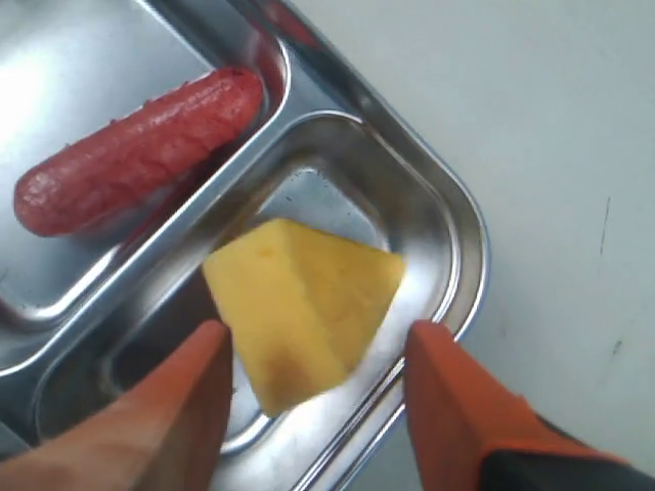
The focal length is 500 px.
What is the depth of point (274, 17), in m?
0.159
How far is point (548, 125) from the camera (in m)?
0.239
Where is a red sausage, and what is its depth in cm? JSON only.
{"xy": [100, 176], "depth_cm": 17.4}
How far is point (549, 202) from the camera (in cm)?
23.7
